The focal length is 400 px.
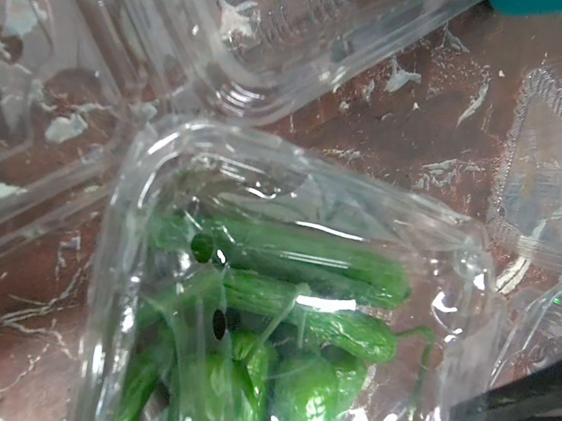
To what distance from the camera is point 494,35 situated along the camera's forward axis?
0.25 m

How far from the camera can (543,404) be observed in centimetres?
15.1

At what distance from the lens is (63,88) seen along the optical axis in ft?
0.40

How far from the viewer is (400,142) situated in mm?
214

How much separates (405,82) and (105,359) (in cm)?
18.1

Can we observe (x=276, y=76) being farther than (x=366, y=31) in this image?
No

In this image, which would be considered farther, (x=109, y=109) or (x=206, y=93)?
(x=206, y=93)

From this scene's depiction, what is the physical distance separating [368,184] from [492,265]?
0.393 ft

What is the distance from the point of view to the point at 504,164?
0.27 meters

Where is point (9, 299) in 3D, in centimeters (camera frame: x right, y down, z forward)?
(-8.6, 2.6, 11.4)

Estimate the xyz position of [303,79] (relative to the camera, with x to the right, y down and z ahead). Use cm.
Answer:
(0.8, -5.1, 17.7)

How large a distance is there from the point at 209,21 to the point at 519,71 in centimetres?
20.5

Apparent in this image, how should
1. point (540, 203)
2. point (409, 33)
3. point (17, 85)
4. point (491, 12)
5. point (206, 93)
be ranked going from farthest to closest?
point (540, 203)
point (491, 12)
point (409, 33)
point (206, 93)
point (17, 85)

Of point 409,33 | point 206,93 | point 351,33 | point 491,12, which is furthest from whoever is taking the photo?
point 491,12

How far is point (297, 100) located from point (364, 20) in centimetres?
5.1

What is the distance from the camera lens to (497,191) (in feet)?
0.88

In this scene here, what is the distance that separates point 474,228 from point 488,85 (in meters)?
0.07

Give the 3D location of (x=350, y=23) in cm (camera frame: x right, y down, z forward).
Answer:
(2.8, -7.6, 19.1)

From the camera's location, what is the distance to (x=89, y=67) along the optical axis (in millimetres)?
126

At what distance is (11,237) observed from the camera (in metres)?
0.11

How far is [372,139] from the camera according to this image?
0.20 metres

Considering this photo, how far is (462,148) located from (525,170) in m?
0.07
